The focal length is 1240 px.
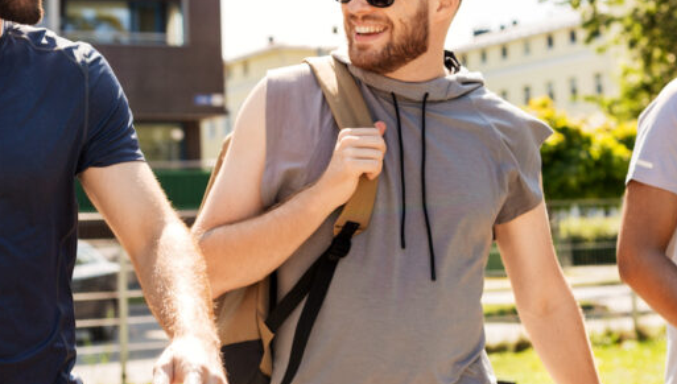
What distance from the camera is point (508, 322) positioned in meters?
17.3

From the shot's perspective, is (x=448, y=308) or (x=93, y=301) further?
(x=93, y=301)

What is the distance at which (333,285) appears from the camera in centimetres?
330

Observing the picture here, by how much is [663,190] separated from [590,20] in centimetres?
2310

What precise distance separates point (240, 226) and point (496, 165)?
0.80 m

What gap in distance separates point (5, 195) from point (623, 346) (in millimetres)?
14096

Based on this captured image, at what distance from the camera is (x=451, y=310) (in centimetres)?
337

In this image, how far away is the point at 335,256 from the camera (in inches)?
129

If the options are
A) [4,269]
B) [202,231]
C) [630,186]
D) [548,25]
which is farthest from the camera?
[548,25]

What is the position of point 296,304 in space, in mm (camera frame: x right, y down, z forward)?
(-113, 298, 3312)

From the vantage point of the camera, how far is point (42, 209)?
2913mm

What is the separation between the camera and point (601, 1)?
26.5m

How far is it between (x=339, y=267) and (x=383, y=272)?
0.12 meters

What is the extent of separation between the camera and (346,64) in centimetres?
357

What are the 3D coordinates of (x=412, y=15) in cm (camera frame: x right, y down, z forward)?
(21, -50, 353)

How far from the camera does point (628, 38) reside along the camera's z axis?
88.1 ft

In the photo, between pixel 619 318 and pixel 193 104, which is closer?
pixel 619 318

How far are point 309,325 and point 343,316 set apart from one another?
0.31ft

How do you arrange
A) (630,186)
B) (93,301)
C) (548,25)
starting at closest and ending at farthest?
(630,186) → (93,301) → (548,25)

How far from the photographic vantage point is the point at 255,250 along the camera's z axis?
125 inches

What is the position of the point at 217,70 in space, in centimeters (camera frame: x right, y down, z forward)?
(-330, -330, 3357)

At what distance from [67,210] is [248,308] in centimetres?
60

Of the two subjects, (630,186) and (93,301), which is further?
(93,301)
